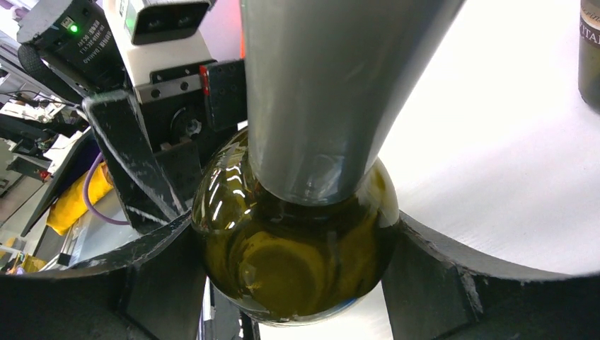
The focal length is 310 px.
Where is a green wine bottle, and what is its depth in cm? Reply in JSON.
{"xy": [296, 258], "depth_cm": 9.0}
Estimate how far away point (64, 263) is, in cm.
70.9
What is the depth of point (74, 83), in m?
0.23
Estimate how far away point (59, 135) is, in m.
1.23
